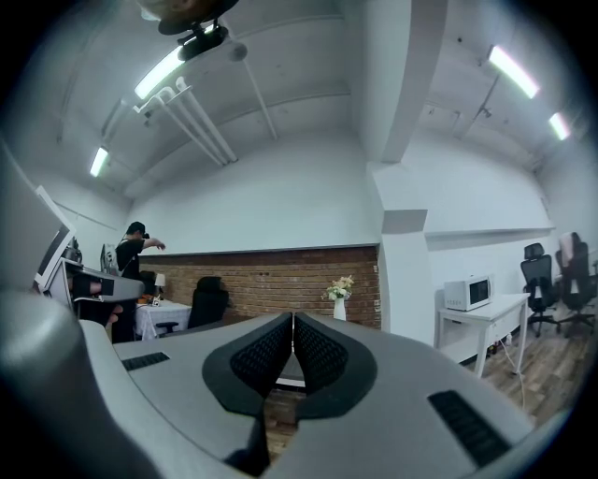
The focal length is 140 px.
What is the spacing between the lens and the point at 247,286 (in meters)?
1.385

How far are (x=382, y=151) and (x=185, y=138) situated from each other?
2.577 meters

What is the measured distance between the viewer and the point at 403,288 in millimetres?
939

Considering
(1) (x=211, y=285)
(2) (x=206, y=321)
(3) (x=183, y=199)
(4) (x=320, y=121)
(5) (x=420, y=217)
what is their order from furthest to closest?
(3) (x=183, y=199)
(4) (x=320, y=121)
(1) (x=211, y=285)
(2) (x=206, y=321)
(5) (x=420, y=217)

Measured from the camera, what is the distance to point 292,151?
164.0 centimetres

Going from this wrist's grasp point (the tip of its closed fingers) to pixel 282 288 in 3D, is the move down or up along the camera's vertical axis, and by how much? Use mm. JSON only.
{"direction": "down", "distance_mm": 386}

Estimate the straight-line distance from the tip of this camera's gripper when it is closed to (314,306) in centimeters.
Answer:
123.9

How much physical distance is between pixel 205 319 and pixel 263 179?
65.34 inches

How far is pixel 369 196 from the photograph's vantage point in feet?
4.087

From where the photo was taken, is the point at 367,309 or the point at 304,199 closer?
the point at 367,309

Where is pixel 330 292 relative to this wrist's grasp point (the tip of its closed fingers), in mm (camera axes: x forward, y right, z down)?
(927, 268, 326)

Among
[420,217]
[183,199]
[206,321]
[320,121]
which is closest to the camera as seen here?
[420,217]

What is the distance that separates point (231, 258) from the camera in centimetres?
151.2

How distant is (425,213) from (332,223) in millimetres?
832

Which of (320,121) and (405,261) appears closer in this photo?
(405,261)

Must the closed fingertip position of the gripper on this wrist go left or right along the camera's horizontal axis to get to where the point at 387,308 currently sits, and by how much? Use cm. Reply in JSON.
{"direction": "right", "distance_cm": 74.6}

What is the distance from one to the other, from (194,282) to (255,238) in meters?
1.035

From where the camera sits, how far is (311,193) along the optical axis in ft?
4.588

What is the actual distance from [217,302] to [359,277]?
4.590 feet

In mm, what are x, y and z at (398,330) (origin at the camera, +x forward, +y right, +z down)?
(852, 794, 682)

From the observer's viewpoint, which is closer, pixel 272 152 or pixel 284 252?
pixel 284 252

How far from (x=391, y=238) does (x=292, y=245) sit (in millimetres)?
863

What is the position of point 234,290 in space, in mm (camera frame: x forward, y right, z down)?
(1399, -662, 508)

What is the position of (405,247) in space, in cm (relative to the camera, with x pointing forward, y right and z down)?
(102.4, 92.0, 3.9)

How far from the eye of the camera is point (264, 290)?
1.341 meters

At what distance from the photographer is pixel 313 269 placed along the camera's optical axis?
1315mm

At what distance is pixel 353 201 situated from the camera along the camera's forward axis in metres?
1.289
